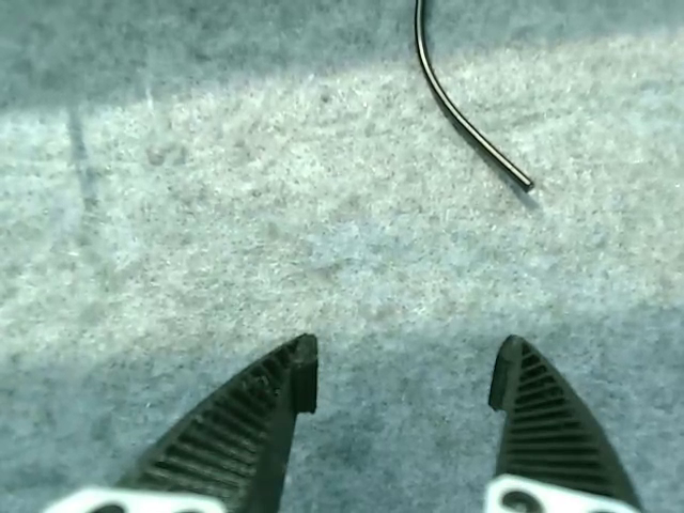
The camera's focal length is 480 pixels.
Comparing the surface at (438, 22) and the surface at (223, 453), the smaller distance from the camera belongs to the surface at (223, 453).
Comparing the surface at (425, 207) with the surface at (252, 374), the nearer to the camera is the surface at (252, 374).
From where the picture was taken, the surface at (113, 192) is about 15.0 centimeters away.
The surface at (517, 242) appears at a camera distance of 14.4 centimeters.
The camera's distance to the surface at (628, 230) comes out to 14.3 centimeters.
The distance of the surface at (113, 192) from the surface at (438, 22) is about 11.7 centimeters.
